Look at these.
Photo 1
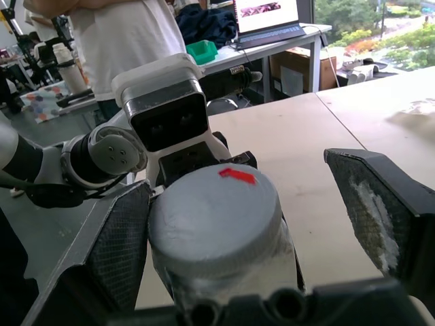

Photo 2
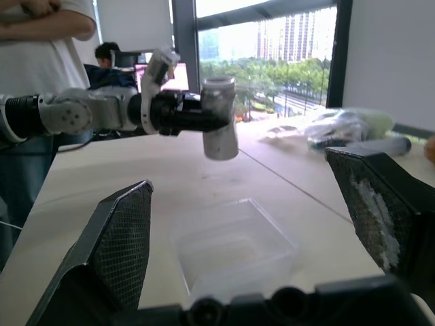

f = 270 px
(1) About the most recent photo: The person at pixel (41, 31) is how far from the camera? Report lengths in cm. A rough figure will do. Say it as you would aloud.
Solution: eighty-seven centimetres
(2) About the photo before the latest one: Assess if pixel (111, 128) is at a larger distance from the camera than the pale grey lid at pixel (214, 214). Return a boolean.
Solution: true
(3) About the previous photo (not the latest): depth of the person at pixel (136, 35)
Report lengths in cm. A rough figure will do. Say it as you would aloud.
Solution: ninety-four centimetres
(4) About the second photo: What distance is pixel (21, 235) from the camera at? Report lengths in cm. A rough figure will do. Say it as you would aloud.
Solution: thirty-five centimetres
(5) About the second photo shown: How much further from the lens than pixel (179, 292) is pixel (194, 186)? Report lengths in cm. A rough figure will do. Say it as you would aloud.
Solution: twenty-one centimetres
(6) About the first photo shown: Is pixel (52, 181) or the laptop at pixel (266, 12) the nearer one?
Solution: pixel (52, 181)
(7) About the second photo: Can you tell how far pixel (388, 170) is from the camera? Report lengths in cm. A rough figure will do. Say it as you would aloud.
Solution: seven centimetres
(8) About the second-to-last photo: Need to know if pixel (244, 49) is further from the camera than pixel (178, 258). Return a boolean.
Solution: true
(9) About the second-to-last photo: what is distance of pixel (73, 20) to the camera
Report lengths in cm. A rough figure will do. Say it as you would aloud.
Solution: ninety-two centimetres
